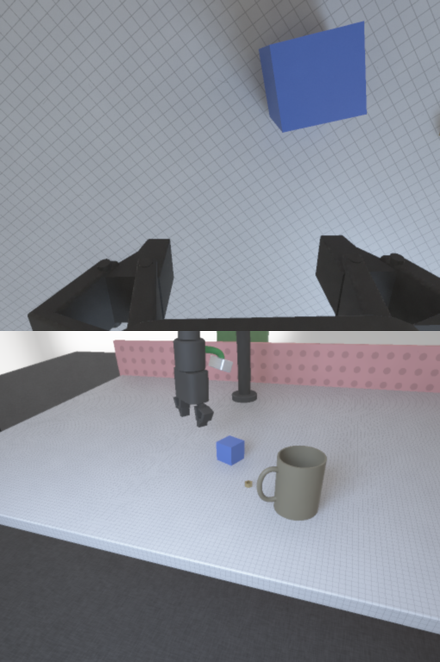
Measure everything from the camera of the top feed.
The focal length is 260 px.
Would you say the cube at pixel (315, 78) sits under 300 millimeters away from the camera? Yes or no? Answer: yes
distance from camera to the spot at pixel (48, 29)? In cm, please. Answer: 17.7 centimeters
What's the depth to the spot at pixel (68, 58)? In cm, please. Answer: 18.4 centimeters
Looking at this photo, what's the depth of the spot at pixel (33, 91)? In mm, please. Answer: 192 millimeters
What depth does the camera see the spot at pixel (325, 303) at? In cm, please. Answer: 26.4 centimeters
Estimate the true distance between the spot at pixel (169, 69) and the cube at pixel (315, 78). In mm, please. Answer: 100 millimeters
